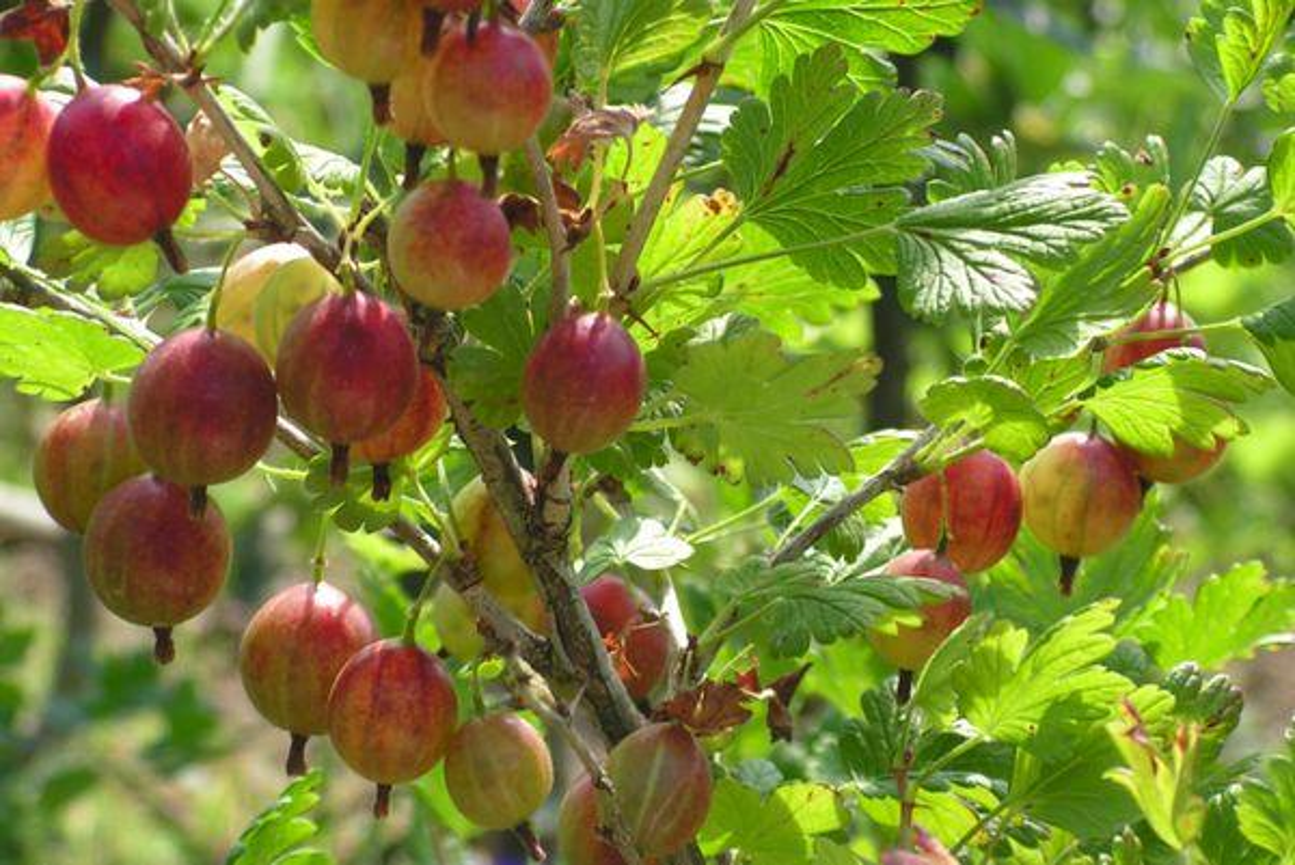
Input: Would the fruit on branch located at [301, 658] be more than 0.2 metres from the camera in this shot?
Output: Yes.
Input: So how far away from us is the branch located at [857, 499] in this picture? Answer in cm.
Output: 48
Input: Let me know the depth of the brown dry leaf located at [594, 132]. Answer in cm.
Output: 43
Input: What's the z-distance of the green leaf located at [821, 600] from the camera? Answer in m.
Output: 0.47
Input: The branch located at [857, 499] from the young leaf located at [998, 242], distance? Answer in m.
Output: 0.05
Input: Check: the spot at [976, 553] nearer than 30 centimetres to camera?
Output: No.
